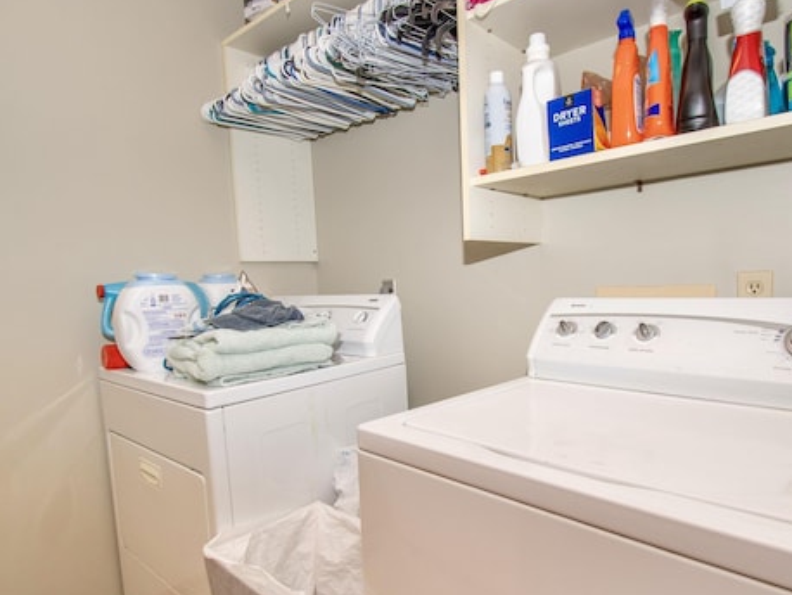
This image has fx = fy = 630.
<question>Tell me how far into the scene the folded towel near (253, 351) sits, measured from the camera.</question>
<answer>approx. 1.38 m</answer>
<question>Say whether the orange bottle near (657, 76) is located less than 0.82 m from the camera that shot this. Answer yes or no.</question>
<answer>no</answer>
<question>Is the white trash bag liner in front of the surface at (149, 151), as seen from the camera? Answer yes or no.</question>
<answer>yes</answer>
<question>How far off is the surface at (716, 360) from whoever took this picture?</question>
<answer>approx. 1.05 m</answer>
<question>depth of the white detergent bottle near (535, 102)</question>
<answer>approx. 1.28 m</answer>
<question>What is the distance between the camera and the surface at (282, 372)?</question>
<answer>approx. 1.42 m</answer>
